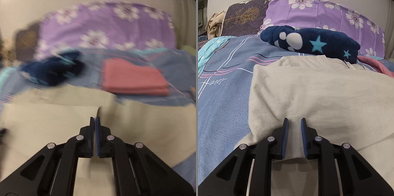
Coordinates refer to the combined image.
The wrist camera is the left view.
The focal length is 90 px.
**How far does the camera sit from the folded pink garment at (133,79)? Roughly is fine.**
That's 10 inches.

**the surface at (108,107) further than 20 inches from cam
(yes/no)**
No

**How much distance separates the camera from the surface at (110,40)? Roughly is fine.**
Its depth is about 27 inches.

**Range to the surface at (55,26)? Roughly is fine.**
About 26 inches from the camera.

**What's the depth of the cream garment at (40,120) in this frame? Roughly is fine.**
About 8 inches from the camera.

**Estimate how far from the lens the surface at (90,81) is. Roughly is fine.**
Somewhere near 12 inches.

